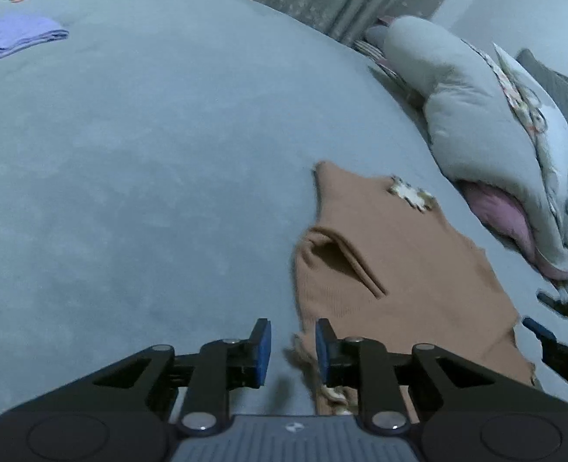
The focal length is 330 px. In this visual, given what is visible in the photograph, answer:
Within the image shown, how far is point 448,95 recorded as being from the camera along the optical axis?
68.9 centimetres

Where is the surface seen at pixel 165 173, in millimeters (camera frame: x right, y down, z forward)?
(-99, -49, 254)

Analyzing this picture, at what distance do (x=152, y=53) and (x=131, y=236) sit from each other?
0.335 meters

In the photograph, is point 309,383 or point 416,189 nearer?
point 309,383

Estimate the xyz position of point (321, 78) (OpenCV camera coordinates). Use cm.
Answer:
(8.2, -34.2, 66.4)

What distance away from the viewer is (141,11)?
0.505m

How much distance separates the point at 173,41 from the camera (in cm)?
44.9

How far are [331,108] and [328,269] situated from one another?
38.9cm

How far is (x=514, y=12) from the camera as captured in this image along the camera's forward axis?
52.48 inches

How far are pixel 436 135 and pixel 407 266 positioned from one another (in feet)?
1.747

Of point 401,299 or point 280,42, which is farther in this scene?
point 280,42

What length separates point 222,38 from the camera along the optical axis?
21.99 inches

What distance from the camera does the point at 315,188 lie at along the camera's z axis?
0.346 metres

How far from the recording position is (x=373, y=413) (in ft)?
0.190

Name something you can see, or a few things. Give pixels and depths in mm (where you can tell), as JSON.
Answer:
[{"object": "blue-grey bed cover", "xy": [127, 144], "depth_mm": 254}, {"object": "folded purple garment", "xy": [6, 39]}, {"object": "bunched grey duvet", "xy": [476, 122], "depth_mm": 616}]

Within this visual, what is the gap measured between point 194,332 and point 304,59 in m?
0.723

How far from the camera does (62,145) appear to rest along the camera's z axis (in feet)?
0.712

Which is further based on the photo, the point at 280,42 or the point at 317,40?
the point at 317,40
